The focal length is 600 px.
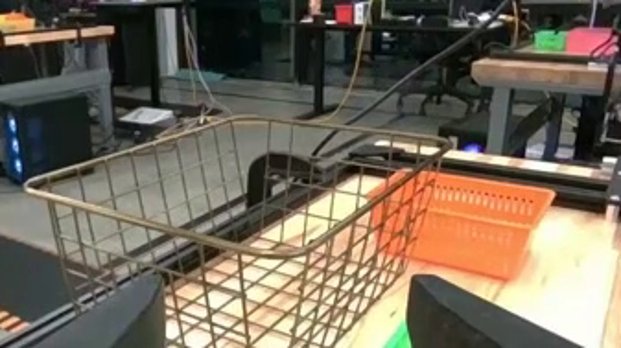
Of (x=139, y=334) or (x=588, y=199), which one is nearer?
(x=139, y=334)

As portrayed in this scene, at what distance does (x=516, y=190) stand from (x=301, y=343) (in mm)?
293

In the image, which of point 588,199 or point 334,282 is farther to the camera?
point 588,199

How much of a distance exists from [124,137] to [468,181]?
326.0 cm

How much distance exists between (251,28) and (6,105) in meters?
2.310

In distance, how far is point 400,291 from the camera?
0.520 meters

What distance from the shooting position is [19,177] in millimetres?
3146

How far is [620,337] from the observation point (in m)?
0.460

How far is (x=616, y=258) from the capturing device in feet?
1.954

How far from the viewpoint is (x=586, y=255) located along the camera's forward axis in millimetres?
603

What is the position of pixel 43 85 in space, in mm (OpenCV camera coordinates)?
(-1507, -501, 3223)

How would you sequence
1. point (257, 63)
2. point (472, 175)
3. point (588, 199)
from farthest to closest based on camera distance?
1. point (257, 63)
2. point (472, 175)
3. point (588, 199)

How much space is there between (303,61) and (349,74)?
44.1 cm

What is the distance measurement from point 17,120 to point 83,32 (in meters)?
0.593

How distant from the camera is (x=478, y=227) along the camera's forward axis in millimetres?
544

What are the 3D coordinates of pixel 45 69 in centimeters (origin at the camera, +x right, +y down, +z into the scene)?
(-156.1, -61.9, 336.4)

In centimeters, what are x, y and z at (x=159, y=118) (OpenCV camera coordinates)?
(-94.4, -34.2, 363.6)

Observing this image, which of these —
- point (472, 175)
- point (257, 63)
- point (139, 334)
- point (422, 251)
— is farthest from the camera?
point (257, 63)

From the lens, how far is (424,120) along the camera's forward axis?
13.476 ft

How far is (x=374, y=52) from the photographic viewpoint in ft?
13.961

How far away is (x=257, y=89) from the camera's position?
476.2 centimetres

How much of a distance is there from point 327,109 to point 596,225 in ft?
11.574

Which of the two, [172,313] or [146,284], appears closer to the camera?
[146,284]
